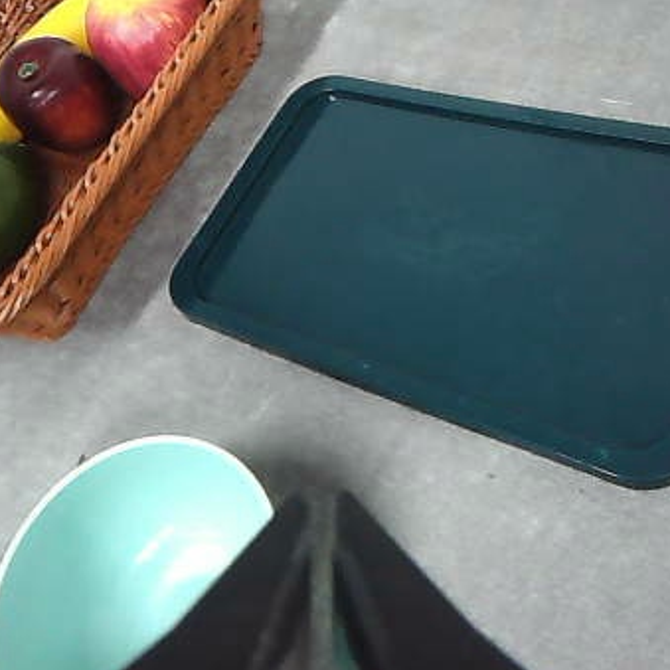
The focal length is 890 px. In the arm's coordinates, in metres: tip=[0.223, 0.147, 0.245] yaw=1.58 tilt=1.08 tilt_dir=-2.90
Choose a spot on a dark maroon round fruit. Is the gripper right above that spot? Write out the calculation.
Dark maroon round fruit: at (56, 91)
Where the gripper would land: below the picture
Gap right in the picture ~ -0.212 m
Gap up in the picture ~ 0.343 m
Picture right, in the arm's axes = (cos(yaw), sin(yaw)) = (cos(1.58), sin(1.58)) = (-0.009, 1.000)
Picture up, in the arm's axes = (-sin(yaw), cos(yaw)) = (-1.000, -0.009)
Move = gap right * picture right + gap up * picture up = -0.212 * (-0.009, 1.000) + 0.343 * (-1.000, -0.009) = (-0.341, -0.215) m
Target = tip + move = (0.223, 0.147) + (-0.341, -0.215) = (-0.118, -0.068) m
Length of the move = sqrt((-0.341)**2 + (-0.215)**2) = 0.403 m
Lined up (within 0.02 m)? 0.403 >= 0.02, so no
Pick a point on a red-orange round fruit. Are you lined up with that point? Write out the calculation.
Red-orange round fruit: at (145, 20)
Where the gripper would land: below the picture
Gap right in the picture ~ -0.154 m
Gap up in the picture ~ 0.366 m
Picture right, in the arm's axes = (cos(yaw), sin(yaw)) = (cos(1.58), sin(1.58)) = (-0.009, 1.000)
Picture up, in the arm's axes = (-sin(yaw), cos(yaw)) = (-1.000, -0.009)
Move = gap right * picture right + gap up * picture up = -0.154 * (-0.009, 1.000) + 0.366 * (-1.000, -0.009) = (-0.365, -0.157) m
Target = tip + move = (0.223, 0.147) + (-0.365, -0.157) = (-0.142, -0.010) m
Length of the move = sqrt((-0.365)**2 + (-0.157)**2) = 0.397 m
Lined up (within 0.02 m)? 0.397 >= 0.02, so no
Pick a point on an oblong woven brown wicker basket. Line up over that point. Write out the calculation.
Oblong woven brown wicker basket: at (131, 133)
Where the gripper would land: below the picture
Gap right in the picture ~ -0.157 m
Gap up in the picture ~ 0.288 m
Picture right, in the arm's axes = (cos(yaw), sin(yaw)) = (cos(1.58), sin(1.58)) = (-0.009, 1.000)
Picture up, in the arm's axes = (-sin(yaw), cos(yaw)) = (-1.000, -0.009)
Move = gap right * picture right + gap up * picture up = -0.157 * (-0.009, 1.000) + 0.288 * (-1.000, -0.009) = (-0.287, -0.160) m
Target = tip + move = (0.223, 0.147) + (-0.287, -0.160) = (-0.064, -0.013) m
Length of the move = sqrt((-0.287)**2 + (-0.160)**2) = 0.329 m
Lined up to begin with (within 0.02 m)? 0.329 >= 0.02, so no
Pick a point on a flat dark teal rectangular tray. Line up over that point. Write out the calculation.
Flat dark teal rectangular tray: at (497, 263)
Where the gripper would land: below the picture
Gap right in the picture ~ 0.000 m
Gap up in the picture ~ 0.209 m
Picture right, in the arm's axes = (cos(yaw), sin(yaw)) = (cos(1.58), sin(1.58)) = (-0.009, 1.000)
Picture up, in the arm's axes = (-sin(yaw), cos(yaw)) = (-1.000, -0.009)
Move = gap right * picture right + gap up * picture up = 0.000 * (-0.009, 1.000) + 0.209 * (-1.000, -0.009) = (-0.209, -0.002) m
Target = tip + move = (0.223, 0.147) + (-0.209, -0.002) = (0.014, 0.145) m
Length of the move = sqrt((-0.209)**2 + (-0.002)**2) = 0.209 m
Lined up to begin with (within 0.02 m)? 0.209 >= 0.02, so no
